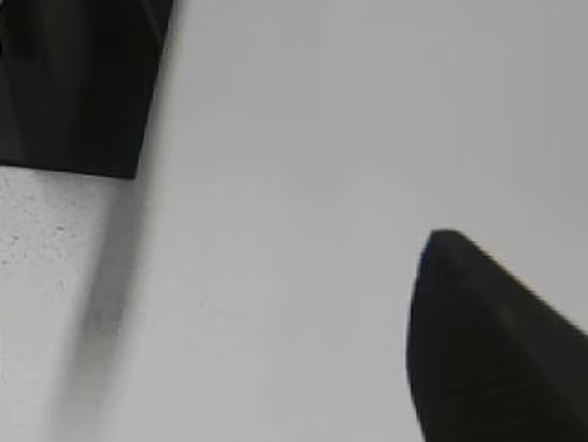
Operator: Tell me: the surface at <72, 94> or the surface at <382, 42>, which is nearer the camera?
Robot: The surface at <72, 94>.
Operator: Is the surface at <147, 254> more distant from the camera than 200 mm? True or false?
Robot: True.
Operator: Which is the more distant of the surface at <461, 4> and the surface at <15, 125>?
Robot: The surface at <461, 4>.
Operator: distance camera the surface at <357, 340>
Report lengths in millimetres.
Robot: 367 mm.
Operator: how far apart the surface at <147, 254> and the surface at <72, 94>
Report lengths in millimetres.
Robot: 77 mm.
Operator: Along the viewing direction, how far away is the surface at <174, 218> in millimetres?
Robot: 388 mm.
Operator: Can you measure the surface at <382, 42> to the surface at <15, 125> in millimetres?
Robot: 187 mm.
